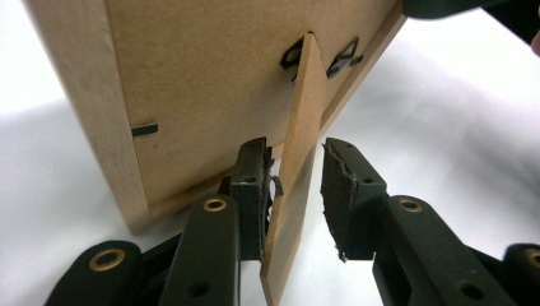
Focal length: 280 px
Can you tell me which is farther away, point (57,97) or point (21,171)?
point (57,97)
Can you tell me which is farther away, point (389,97) or point (515,88)?
point (515,88)
Can you tell me which is farther away, point (349,283) or point (513,156)?
point (513,156)
Estimate how far from the lens point (19,152) is. Report lengths in m.
0.121
